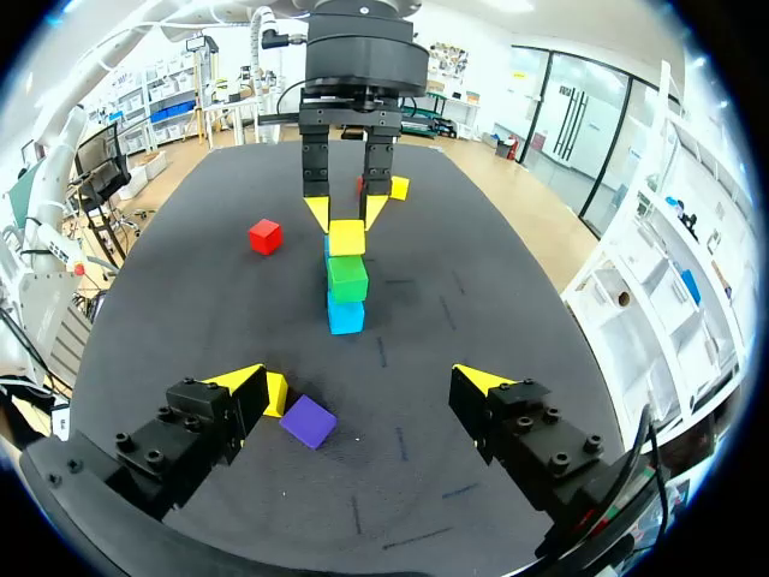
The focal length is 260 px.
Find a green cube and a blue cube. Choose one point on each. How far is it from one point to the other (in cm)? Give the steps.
Green cube: at (349, 279), depth ≈ 21.1 cm
Blue cube: at (345, 317), depth ≈ 22.4 cm
Difference in the image plane ≈ 3.4 cm
Depth difference = 22.4 - 21.1 = 1.3 cm
Total distance = √(difference in the image plane² + depth difference²) = √(3.4² + 1.3²) = 3.6 cm
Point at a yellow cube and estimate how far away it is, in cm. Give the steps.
Location: (345, 233)
Opposite edges: (329, 238), (364, 238)
Span in pixels = 364 - 329 = 35 px
Physical span ≈ 3.0 cm
Distance = focal length · physical span / span in pixels = 260 · 3.0 / 35 = 22.3 cm
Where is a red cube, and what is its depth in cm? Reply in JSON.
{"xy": [266, 235], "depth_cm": 28.3}
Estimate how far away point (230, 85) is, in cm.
133.9
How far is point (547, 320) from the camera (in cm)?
27.9
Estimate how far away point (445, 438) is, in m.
0.179
